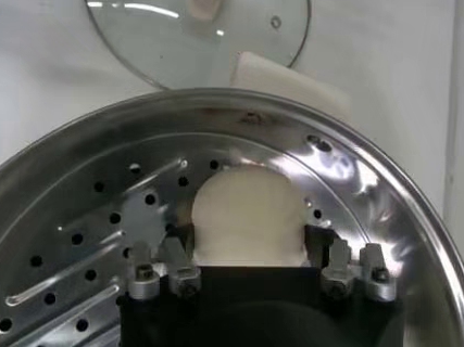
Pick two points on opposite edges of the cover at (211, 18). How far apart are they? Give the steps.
Real span ≈ 26.6 cm
Edges: (91, 18), (310, 18)
Span in pixels = 310 - 91 = 219 px
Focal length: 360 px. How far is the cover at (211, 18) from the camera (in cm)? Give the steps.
Distance from the camera = focal length × real span / span in pixels = 360 × 26.6 / 219 = 43.7 cm
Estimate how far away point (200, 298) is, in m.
0.142
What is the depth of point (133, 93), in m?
0.389
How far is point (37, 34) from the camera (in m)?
0.376
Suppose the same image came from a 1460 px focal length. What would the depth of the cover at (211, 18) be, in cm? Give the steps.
Distance from the camera = focal length × real span / span in pixels = 1460 × 26.6 / 219 = 177.3 cm
